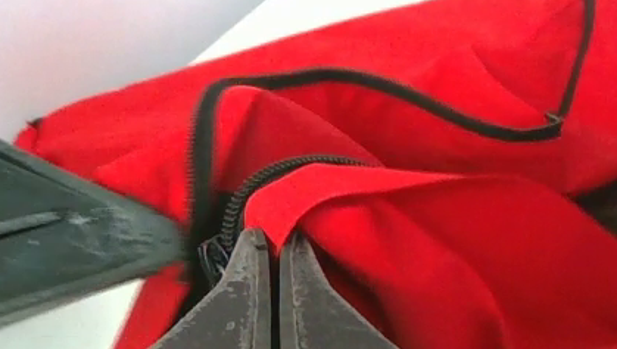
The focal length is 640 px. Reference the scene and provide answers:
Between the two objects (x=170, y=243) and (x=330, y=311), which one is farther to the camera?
(x=170, y=243)

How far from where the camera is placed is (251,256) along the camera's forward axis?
0.397ft

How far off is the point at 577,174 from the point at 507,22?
6.73 inches

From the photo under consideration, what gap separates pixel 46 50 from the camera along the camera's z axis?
65.4 centimetres

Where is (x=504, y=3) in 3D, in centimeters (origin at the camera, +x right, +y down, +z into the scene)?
(16.3, -14.2, 53.4)

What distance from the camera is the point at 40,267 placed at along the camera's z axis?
17.3 centimetres

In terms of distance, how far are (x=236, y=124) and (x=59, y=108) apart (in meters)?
0.562

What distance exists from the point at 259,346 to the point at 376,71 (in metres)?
0.452

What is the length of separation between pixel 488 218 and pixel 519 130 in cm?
22.2

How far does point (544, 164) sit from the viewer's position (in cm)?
38.3

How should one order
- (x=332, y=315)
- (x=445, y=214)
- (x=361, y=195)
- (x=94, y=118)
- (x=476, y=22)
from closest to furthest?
(x=332, y=315) → (x=361, y=195) → (x=445, y=214) → (x=476, y=22) → (x=94, y=118)

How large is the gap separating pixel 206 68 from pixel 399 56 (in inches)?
7.69

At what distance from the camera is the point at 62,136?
0.626 meters

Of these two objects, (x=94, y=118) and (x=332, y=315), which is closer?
(x=332, y=315)

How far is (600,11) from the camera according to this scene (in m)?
0.480

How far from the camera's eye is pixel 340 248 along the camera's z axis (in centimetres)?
12.9

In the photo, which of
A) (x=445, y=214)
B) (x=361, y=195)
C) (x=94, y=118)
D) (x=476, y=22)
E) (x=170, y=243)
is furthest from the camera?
(x=94, y=118)

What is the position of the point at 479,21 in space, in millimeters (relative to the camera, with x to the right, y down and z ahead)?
(138, -124, 520)

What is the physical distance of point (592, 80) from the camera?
445 mm

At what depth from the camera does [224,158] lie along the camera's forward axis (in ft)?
0.544

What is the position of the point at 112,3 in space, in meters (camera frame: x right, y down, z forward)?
(-0.216, -0.189, 0.691)

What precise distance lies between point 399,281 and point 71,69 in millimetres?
630
